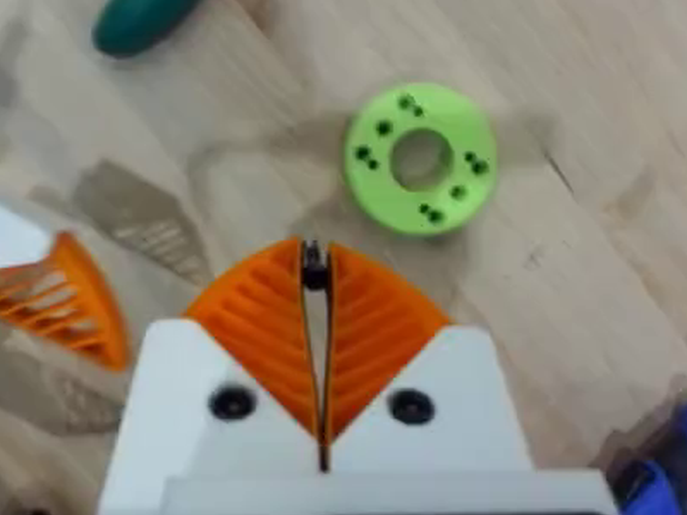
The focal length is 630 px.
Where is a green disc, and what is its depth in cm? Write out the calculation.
Location: (425, 212)
Edge pixels: (344, 158), (495, 158)
Span in the image = 495 - 344 = 151 px
Real span ~ 8.8 cm
Distance from the camera = focal length * real span / span in the image = 630 * 8.8 / 151 = 36.7 cm
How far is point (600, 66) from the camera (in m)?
0.37
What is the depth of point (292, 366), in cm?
16.0
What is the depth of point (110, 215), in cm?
39.7
